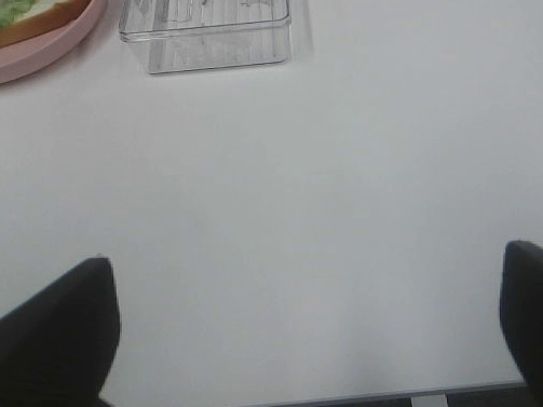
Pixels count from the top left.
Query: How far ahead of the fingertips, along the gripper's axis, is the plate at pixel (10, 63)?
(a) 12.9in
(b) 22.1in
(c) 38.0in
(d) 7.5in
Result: (a)
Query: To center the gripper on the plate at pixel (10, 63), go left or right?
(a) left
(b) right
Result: (a)
